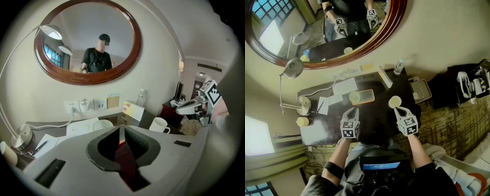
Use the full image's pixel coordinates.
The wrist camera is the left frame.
[request] how much further is point (170,66) than point (122,120) from the cam
A) 801 mm
B) 125 mm
C) 431 mm
D) 232 mm
[reply] C
[request] From point (152,69), how far is point (115,90)?
A) 490 mm
B) 325 mm
[reply] A
[request] I'd like to know the distance between point (147,75) and point (170,66).
A) 834 mm
B) 179 mm
C) 387 mm
D) 83 mm
[reply] A
[request] From this vantage point, how far off is point (147,75)?
A) 303 mm
B) 556 mm
C) 1020 mm
[reply] B
[request] Estimate the camera's range to point (115,90).
A) 811 mm
B) 428 mm
C) 2914 mm
D) 1538 mm
[reply] B
[request] Where along the depth axis is point (162,95), counting from the camera?
A) 268 mm
B) 887 mm
C) 487 mm
D) 1614 mm
[reply] B
